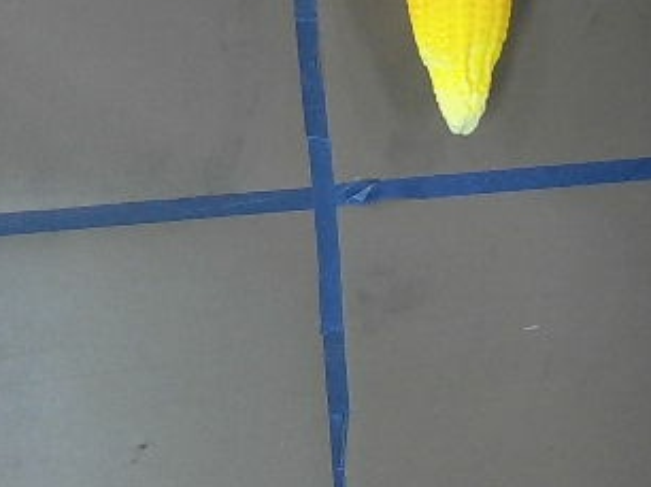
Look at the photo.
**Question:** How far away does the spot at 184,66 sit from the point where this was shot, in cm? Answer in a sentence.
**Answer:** The z-distance from the camera to the spot at 184,66 is 42.9 cm.

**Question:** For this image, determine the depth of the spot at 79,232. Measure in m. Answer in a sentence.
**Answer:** The spot at 79,232 has a depth from the camera of 0.441 m.

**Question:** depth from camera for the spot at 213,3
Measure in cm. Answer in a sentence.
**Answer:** The distance between the lens and the spot at 213,3 is 42.5 cm.

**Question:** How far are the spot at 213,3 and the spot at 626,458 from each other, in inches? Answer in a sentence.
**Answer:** Taking depth into account, the spot at 213,3 and the spot at 626,458 are 11.0 in apart.

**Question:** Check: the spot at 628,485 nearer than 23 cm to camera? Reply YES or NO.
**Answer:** NO

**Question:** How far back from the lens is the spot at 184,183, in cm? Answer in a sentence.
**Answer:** The spot at 184,183 is at a depth of 43.7 cm.

